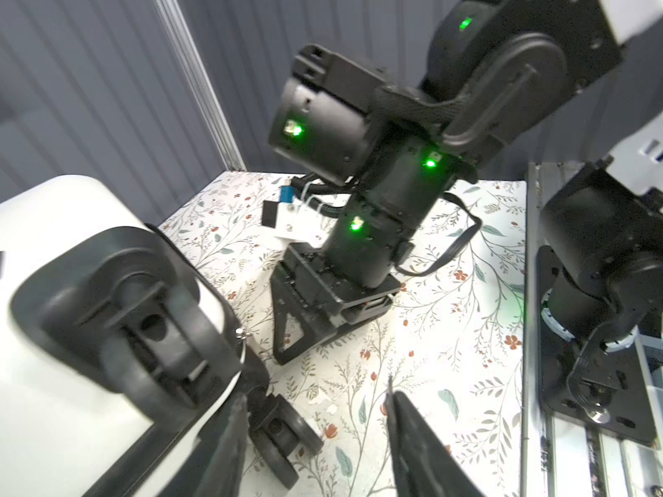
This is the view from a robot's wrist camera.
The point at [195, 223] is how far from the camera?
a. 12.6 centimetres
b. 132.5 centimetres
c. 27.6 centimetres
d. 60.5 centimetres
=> d
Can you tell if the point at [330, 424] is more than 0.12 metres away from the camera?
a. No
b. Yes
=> b
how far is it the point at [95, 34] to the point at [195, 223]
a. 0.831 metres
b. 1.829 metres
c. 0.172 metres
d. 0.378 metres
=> d
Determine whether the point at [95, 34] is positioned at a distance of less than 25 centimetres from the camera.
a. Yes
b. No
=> b
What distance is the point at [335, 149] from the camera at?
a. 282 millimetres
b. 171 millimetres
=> b
